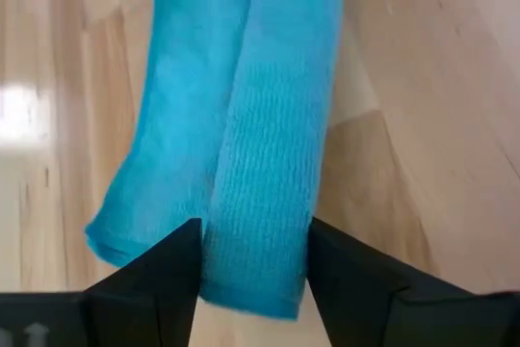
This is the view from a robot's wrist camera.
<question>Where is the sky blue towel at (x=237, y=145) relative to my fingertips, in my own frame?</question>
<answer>0 inches left, 1 inch up, 0 inches forward</answer>
